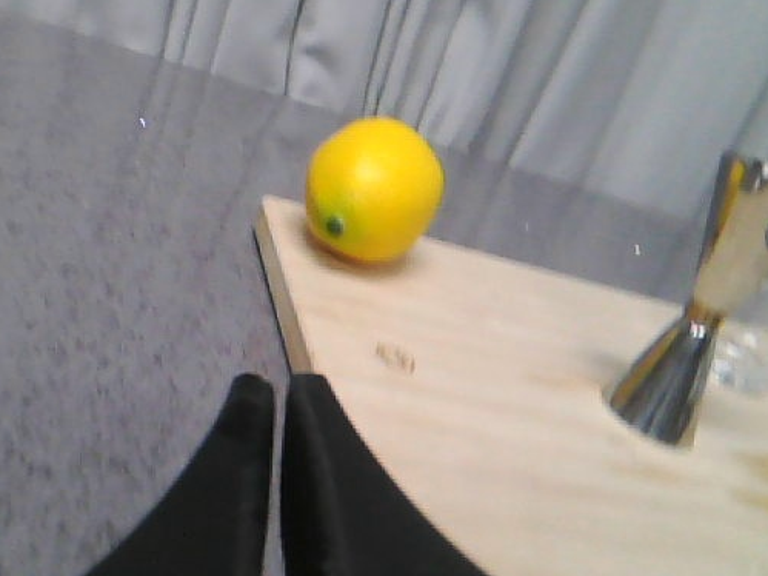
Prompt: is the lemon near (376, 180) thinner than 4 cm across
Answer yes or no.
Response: No

